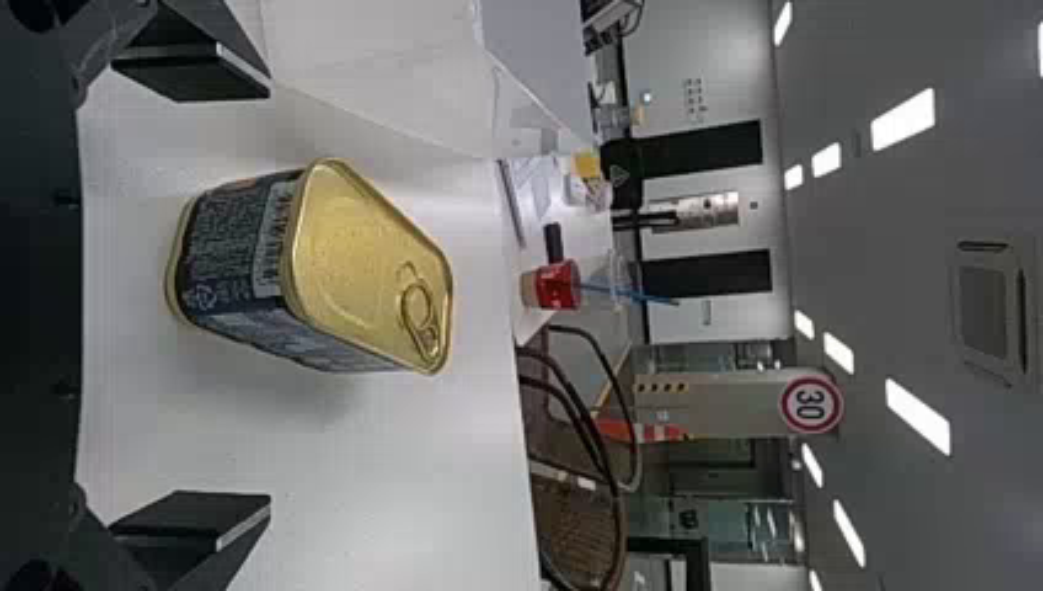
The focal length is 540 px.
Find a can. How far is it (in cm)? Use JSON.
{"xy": [308, 277], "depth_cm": 15.4}
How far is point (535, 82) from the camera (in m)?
0.44
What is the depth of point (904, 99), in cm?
400.8
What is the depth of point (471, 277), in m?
0.39
